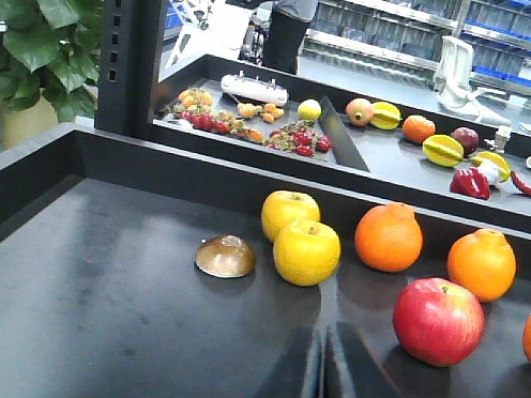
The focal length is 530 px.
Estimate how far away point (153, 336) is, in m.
0.510
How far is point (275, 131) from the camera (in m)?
1.353
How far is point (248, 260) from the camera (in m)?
0.640
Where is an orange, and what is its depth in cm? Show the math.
Pixel: (482, 263)
Edge pixels: (466, 235), (498, 298)
Span in the image = √((498 − 466)² + (298 − 235)²) = 71 px
True span ≈ 9.4 cm
Distance = focal length × true span / span in the image = 530 × 9.4 / 71 = 70.2 cm
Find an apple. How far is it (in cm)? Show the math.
Pixel: (437, 314)
Edge pixels: (395, 304), (480, 340)
Span in the image = √((480 − 395)² + (340 − 304)²) = 92 px
True span ≈ 9.3 cm
Distance = focal length × true span / span in the image = 530 × 9.3 / 92 = 53.6 cm
